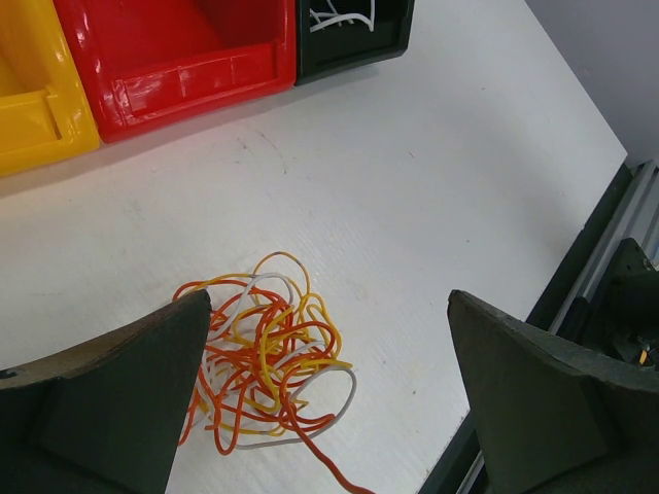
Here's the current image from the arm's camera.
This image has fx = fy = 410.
**Question:** If the robot turned its wrist camera as little as possible so that the red bin at pixel (222,66) just slipped out of view, would it turn right or left?
**Answer:** right

**Question:** Measured horizontally, which side edge of the photo is a shorter distance from the red bin at pixel (222,66): right or left?
**Answer:** left

